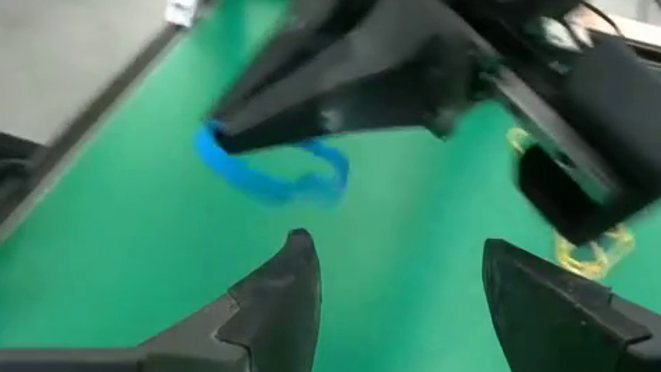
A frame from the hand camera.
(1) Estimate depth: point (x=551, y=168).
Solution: 14.3cm
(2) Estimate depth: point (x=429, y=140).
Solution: 39.1cm
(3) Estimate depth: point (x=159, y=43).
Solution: 43.9cm
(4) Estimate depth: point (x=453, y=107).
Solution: 13.6cm
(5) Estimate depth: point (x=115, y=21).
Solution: 175.5cm
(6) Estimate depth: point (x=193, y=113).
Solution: 38.0cm
